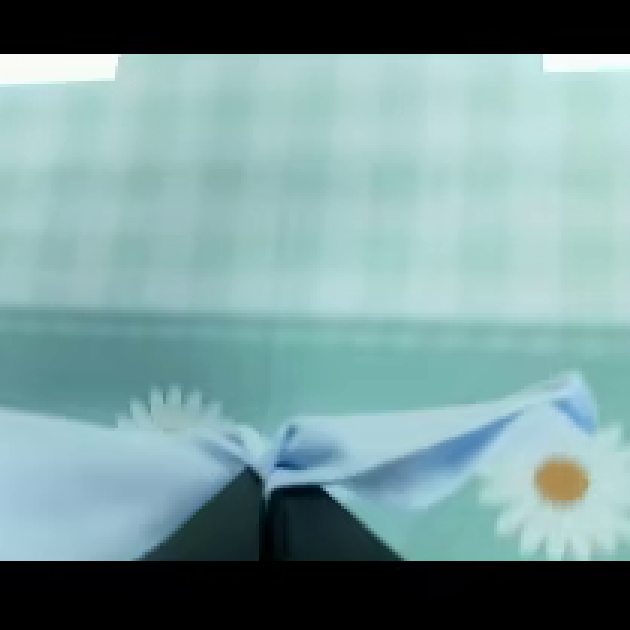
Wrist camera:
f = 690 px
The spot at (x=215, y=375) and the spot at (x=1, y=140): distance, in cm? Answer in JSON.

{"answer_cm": 33.6}

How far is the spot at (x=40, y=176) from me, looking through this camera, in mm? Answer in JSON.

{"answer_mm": 666}

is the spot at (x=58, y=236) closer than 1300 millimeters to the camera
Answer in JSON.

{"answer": true}

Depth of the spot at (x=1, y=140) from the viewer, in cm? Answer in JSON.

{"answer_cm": 68.3}

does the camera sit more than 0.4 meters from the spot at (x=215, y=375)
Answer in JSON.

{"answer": true}

